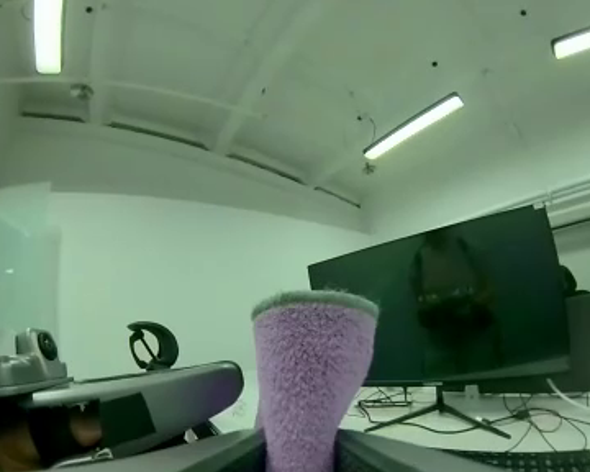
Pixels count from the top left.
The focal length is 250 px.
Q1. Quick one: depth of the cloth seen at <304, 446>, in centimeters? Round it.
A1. 7 cm

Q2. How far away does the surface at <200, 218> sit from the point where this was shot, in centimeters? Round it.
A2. 271 cm

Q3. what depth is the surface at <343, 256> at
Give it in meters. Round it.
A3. 0.67 m

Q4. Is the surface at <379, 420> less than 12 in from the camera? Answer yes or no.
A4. No

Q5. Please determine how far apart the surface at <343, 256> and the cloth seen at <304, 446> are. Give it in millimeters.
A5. 615 mm

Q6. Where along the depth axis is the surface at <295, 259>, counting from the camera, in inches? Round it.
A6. 127 in

